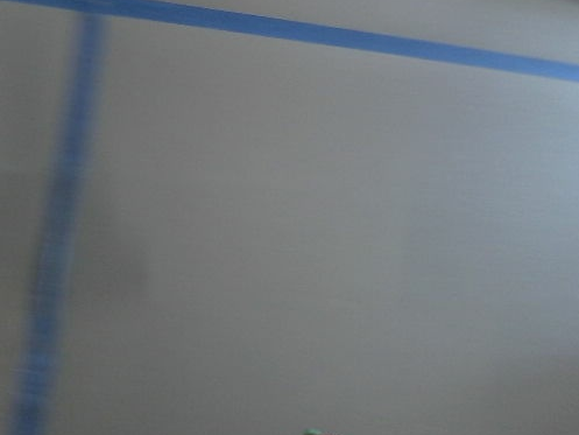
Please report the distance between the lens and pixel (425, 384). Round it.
0.29 meters
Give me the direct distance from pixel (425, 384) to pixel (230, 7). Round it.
0.22 meters
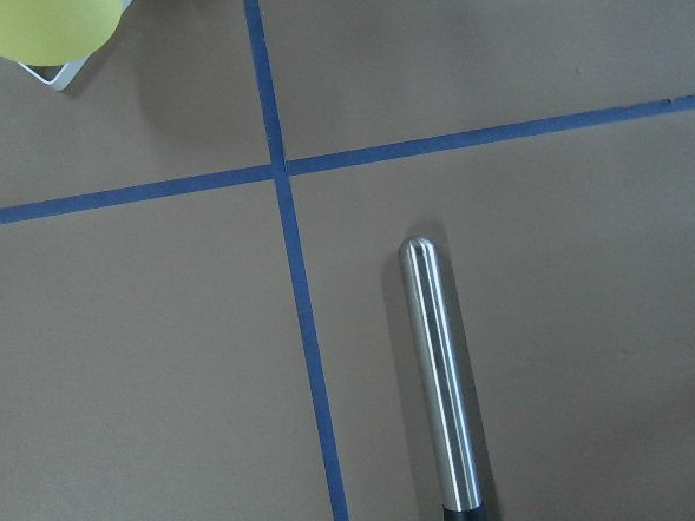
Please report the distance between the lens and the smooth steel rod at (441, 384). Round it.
0.35 meters
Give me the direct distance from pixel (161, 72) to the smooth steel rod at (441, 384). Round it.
0.27 meters
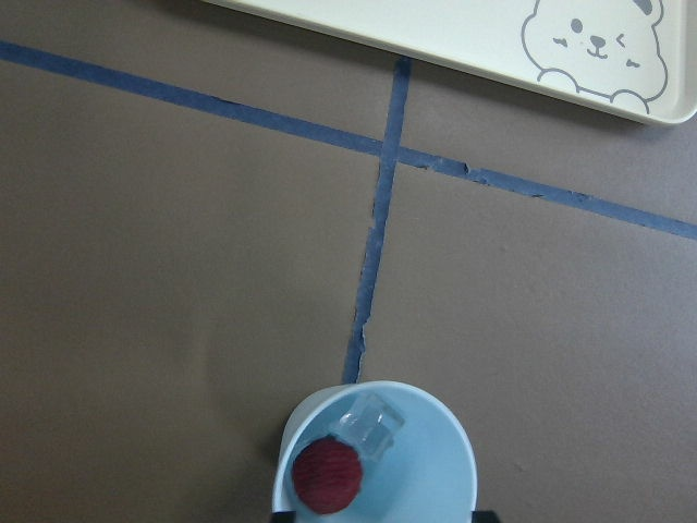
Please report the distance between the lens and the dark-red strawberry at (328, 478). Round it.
0.22 meters
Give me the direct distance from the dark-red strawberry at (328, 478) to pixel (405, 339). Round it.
0.09 meters
